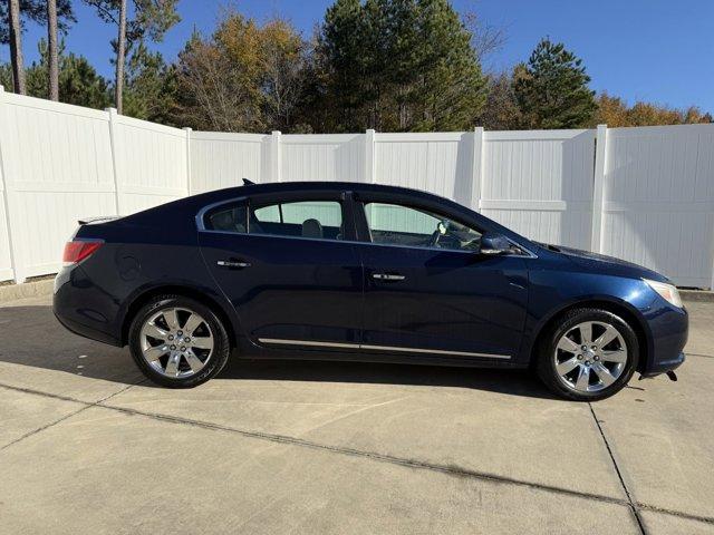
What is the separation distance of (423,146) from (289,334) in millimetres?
6129

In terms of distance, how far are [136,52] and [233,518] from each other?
95.1 ft

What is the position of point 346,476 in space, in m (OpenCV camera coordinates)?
(-0.06, 1.14, 3.04)

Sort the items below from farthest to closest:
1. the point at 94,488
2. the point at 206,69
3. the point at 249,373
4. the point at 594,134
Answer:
the point at 206,69
the point at 594,134
the point at 249,373
the point at 94,488

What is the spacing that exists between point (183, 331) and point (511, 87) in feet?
108

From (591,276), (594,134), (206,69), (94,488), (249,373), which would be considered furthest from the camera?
(206,69)

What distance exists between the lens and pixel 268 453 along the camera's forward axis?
10.8 feet

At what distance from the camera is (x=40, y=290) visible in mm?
7996

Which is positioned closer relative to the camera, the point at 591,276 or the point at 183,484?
the point at 183,484

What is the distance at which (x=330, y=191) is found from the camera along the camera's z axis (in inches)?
168

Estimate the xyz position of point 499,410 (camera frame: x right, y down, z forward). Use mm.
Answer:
(1001, 1009, 3941)

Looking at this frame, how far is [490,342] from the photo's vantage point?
4059 millimetres

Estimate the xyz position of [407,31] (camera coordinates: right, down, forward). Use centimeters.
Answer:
(219, -1019, 2419)

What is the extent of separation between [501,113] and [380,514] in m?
33.0

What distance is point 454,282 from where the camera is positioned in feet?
13.1

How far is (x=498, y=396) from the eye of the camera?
4223 mm

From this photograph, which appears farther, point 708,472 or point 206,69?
point 206,69

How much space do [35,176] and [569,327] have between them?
7452mm

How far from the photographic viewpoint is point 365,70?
84.0 feet

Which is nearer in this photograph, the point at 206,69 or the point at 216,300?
the point at 216,300

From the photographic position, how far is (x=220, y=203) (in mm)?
4312

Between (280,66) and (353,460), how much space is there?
27892 mm

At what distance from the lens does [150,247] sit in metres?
4.23
